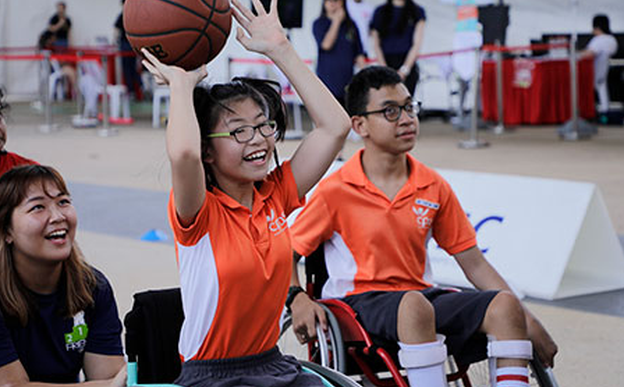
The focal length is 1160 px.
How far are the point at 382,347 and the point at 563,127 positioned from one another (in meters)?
12.5

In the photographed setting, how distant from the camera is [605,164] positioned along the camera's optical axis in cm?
1234

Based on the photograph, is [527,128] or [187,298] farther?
[527,128]

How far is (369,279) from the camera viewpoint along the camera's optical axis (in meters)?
4.06

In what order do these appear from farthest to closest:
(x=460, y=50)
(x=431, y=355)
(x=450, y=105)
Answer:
(x=450, y=105) → (x=460, y=50) → (x=431, y=355)

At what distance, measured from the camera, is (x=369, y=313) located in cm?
387

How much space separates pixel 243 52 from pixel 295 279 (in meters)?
15.7

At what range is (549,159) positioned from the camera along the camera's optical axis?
12.8m

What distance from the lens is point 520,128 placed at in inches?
658

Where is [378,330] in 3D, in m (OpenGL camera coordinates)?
(0.22, -0.45, -3.80)

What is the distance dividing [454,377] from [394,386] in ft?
0.69

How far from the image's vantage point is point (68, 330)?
333cm

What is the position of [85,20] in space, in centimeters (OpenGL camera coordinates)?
(-438, 335, -2237)

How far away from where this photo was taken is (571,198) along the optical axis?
655cm

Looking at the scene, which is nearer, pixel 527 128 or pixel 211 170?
pixel 211 170

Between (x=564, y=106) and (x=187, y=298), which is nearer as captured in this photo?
(x=187, y=298)

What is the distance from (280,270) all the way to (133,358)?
454 mm

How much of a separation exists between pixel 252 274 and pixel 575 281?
13.3ft

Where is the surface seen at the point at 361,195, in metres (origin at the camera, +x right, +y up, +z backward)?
(0.18, -0.01, -4.19)

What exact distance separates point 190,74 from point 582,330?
3488 millimetres

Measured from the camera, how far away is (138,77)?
21.1 m

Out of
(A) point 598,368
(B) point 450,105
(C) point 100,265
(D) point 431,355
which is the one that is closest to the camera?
(D) point 431,355

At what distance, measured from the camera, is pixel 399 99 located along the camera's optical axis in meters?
4.22
